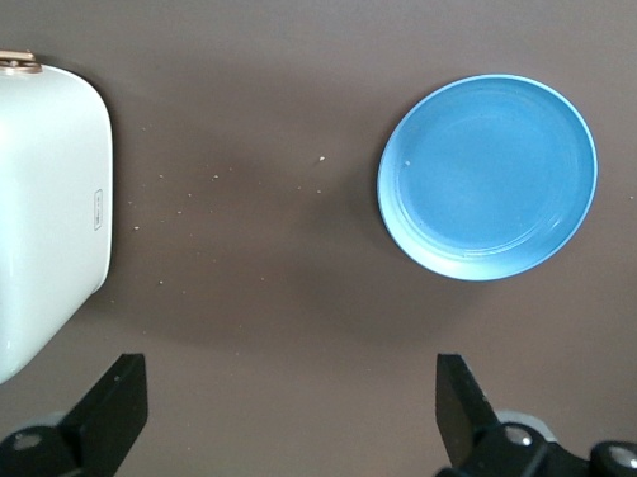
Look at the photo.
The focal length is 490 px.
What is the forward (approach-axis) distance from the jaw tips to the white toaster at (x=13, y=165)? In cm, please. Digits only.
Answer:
15.4
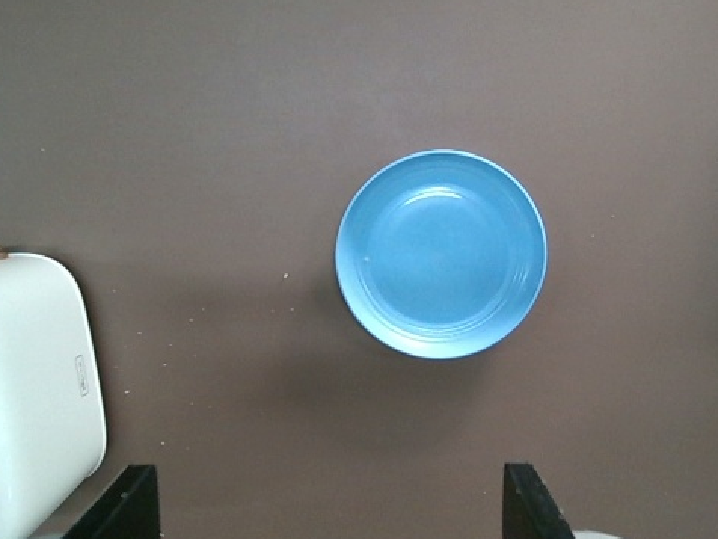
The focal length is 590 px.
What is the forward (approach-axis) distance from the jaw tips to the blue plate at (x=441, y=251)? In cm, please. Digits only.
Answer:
40.7
